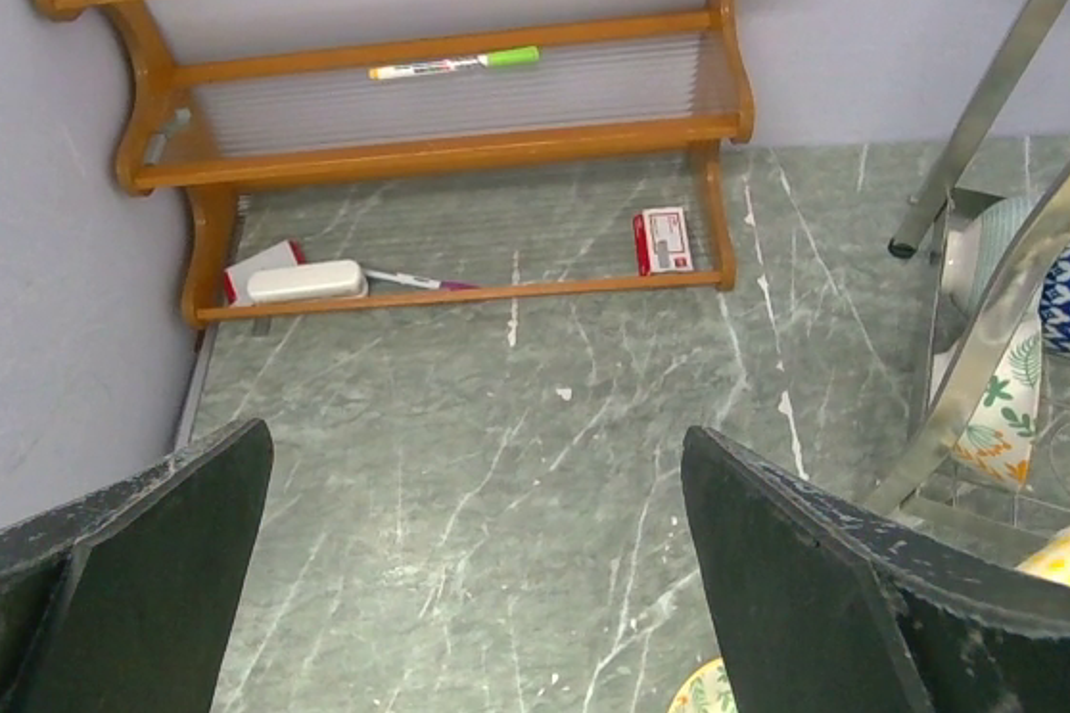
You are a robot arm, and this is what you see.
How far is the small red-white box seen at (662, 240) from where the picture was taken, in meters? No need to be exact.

0.67 meters.

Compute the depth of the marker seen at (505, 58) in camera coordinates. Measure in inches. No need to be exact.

25 inches.

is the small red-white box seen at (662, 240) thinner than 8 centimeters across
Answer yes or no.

Yes.

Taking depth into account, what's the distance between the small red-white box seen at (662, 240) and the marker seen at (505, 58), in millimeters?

209 millimeters.

